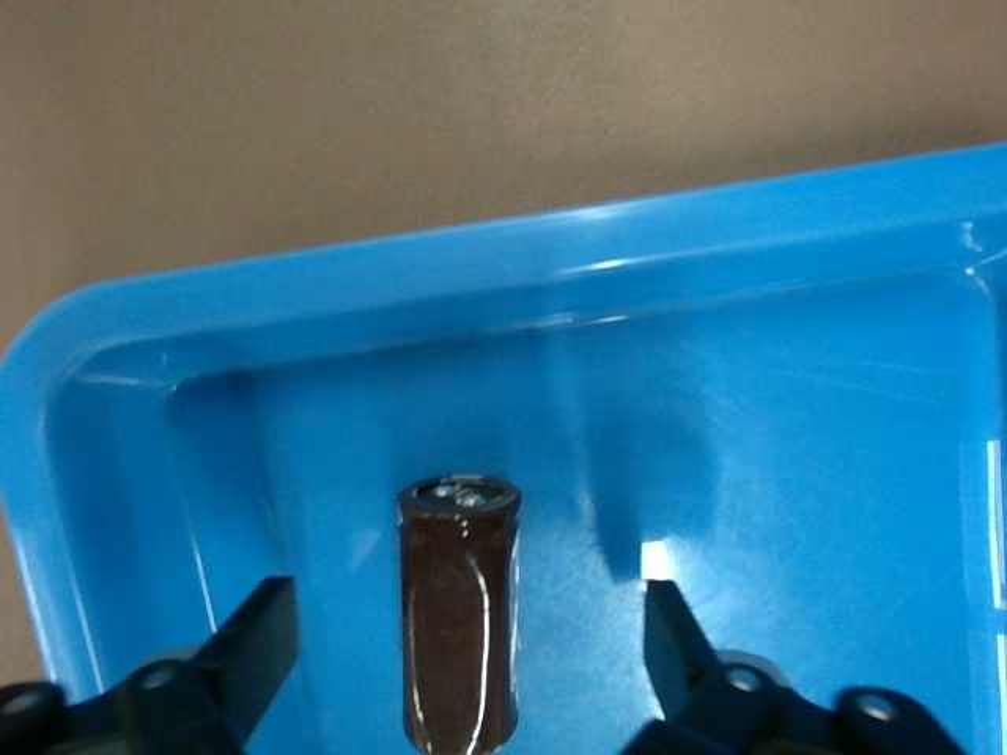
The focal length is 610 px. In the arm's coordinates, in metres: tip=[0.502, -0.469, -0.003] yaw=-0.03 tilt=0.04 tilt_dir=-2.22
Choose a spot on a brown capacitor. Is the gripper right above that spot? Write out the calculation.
Brown capacitor: at (461, 607)
Spot straight below the gripper: (470, 614)
Error right in the image ≈ 0.001 m
Error up in the image ≈ 0.014 m
Image right, in the arm's axes = (cos(yaw), sin(yaw)) = (cos(-0.03), sin(-0.03)) = (1.000, -0.030)
Image up, in the arm's axes = (-sin(yaw), cos(yaw)) = (0.030, 1.000)
Move = error right * image right + error up * image up = 0.001 * (1.000, -0.030) + 0.014 * (0.030, 1.000) = (0.001, 0.014) m
Target = tip + move = (0.502, -0.469) + (0.001, 0.014) = (0.503, -0.455) m
Length of the move = sqrt(0.001^2 + 0.014^2) = 0.014 m
Lined up (within 0.02 m)? 0.014 < 0.02, so yes
